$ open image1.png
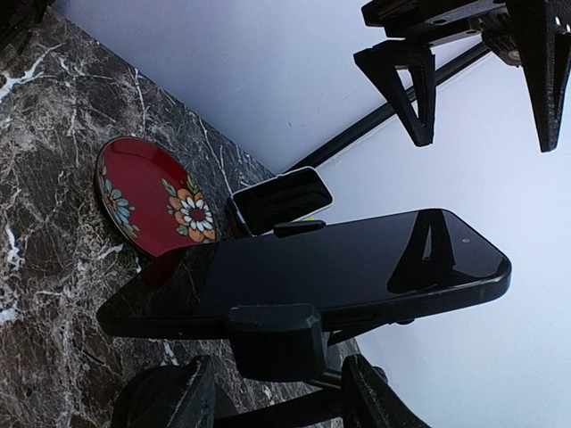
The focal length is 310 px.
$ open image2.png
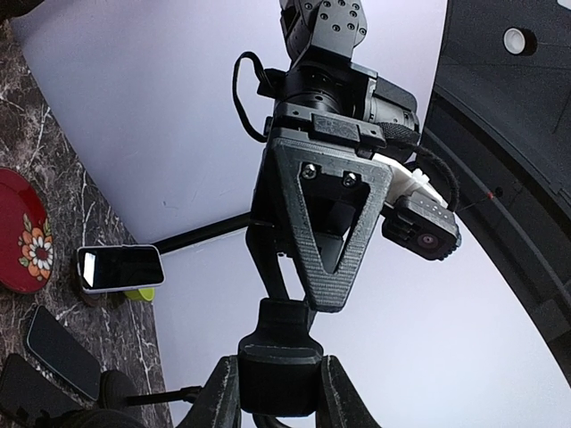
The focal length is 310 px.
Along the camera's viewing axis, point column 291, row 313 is 115 millimetres out.
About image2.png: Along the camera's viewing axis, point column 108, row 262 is 435 millimetres out.
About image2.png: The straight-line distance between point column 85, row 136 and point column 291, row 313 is 633 millimetres.
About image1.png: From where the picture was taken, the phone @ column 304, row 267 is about 111 millimetres away.
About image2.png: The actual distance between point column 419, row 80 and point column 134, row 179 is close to 816 millimetres.
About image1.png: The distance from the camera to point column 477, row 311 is 519 millimetres.
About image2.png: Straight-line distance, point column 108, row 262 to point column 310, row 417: 513 millimetres.
